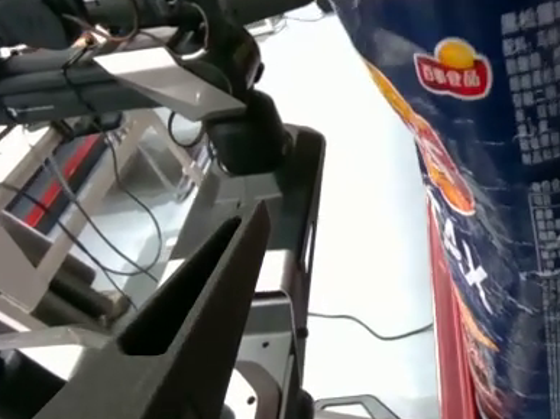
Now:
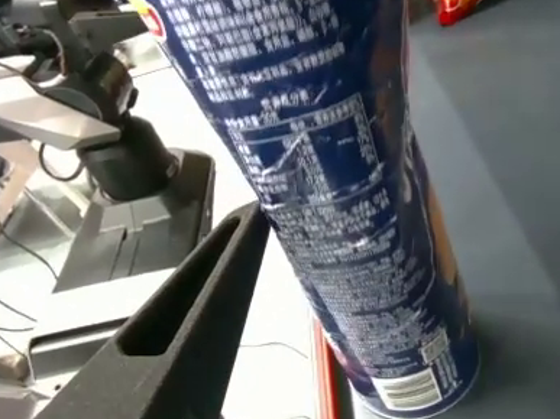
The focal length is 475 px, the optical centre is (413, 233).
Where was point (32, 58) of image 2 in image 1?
[176, 29]
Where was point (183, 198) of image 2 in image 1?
[294, 178]
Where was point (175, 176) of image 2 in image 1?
[289, 155]
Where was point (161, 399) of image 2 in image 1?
on the gripper
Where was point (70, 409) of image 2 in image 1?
on the gripper
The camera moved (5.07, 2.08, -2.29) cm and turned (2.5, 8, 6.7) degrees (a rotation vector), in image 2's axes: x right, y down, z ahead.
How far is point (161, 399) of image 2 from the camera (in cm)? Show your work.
Same point in image 1: it moves with the camera, so can't triangulate
Depth by eye ~ 7.3 cm
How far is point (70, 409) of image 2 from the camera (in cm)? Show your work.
Same point in image 1: it moves with the camera, so can't triangulate
Depth by eye ~ 6.9 cm
